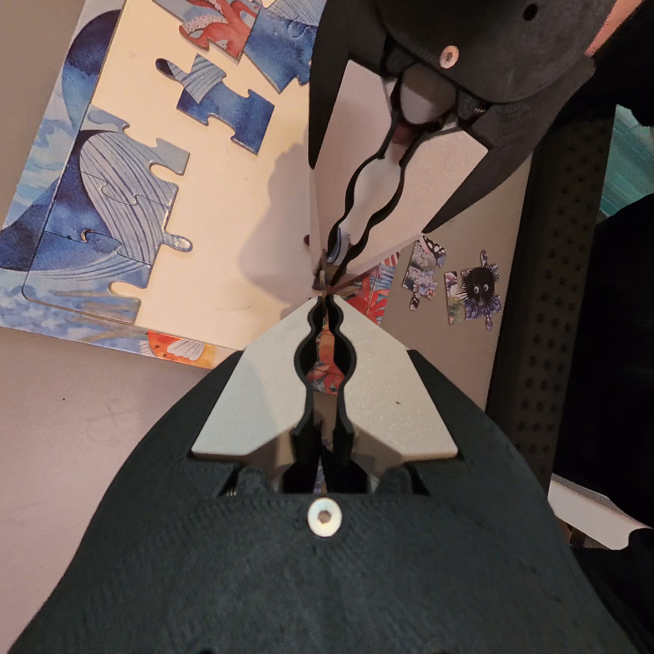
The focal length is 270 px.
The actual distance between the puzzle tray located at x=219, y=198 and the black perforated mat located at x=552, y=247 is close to 0.303 m.
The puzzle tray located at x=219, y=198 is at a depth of 0.165 m.
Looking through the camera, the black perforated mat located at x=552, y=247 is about 0.269 m away.
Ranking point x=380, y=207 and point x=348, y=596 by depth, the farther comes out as point x=380, y=207.
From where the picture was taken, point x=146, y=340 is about 0.154 m away.
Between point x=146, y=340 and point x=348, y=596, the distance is 0.158 m.
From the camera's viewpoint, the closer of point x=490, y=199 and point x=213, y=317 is point x=213, y=317.
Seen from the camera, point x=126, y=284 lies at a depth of 0.149 m.
